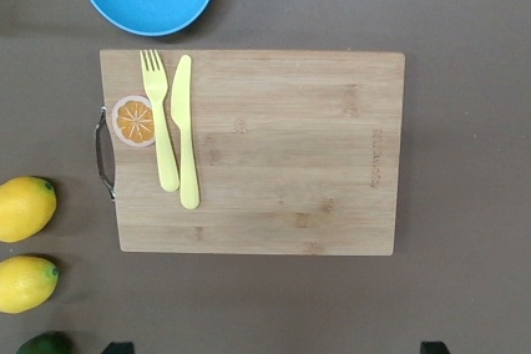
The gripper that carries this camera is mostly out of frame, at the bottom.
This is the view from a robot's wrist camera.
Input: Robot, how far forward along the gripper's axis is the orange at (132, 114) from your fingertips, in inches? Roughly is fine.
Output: 15 inches
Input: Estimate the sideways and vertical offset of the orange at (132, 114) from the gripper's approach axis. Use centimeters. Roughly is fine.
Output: left: 18 centimeters and up: 9 centimeters
